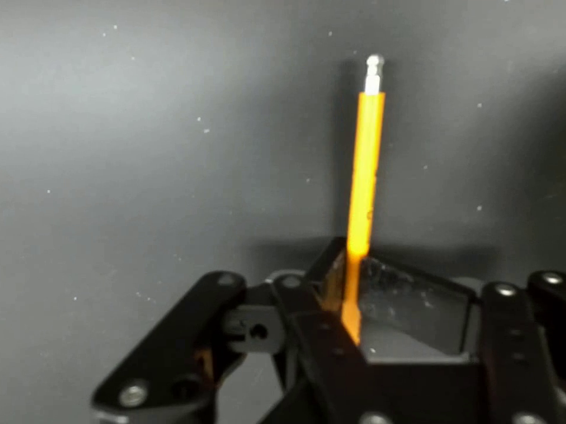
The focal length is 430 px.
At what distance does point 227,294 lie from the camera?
4.58 inches

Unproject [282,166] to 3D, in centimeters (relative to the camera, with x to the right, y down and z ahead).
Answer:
(0.0, -1.7, 16.0)

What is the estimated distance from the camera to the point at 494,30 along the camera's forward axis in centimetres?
14.4

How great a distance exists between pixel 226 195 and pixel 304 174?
0.101ft

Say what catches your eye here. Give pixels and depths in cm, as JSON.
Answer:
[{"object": "orange ball-end hex key", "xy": [365, 183], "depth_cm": 14.2}]

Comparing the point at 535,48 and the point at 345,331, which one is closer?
the point at 345,331

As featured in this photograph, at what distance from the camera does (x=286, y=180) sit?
161 mm

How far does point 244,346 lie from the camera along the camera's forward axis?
3.95 inches

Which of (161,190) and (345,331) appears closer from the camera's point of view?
(345,331)

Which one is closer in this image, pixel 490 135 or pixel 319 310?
pixel 319 310

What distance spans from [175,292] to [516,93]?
0.480 ft

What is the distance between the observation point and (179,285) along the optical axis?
0.176 meters

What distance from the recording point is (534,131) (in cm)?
15.1

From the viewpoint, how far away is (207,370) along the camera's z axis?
3.58 inches

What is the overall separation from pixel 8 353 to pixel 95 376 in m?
0.041

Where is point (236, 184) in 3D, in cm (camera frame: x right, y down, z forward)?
(-1.8, -1.0, 16.3)

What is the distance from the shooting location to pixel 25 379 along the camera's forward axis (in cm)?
19.5

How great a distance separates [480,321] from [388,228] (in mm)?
66
